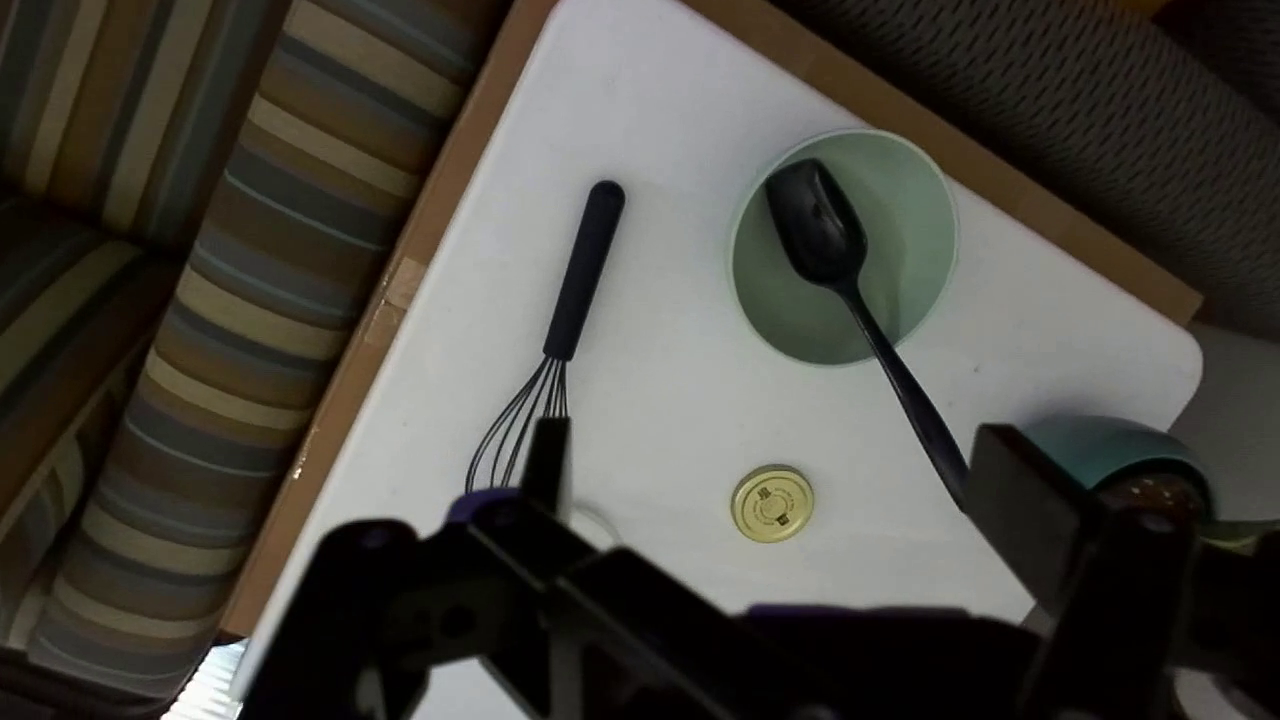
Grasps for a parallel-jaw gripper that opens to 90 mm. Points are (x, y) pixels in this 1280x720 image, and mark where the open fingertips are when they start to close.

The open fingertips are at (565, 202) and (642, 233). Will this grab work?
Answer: No

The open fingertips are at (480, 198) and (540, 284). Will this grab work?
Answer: No

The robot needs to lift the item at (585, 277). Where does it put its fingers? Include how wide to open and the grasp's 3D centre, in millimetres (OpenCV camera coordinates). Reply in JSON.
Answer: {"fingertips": [[543, 283], [603, 303]], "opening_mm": 43, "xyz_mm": [-46, -48, 502]}

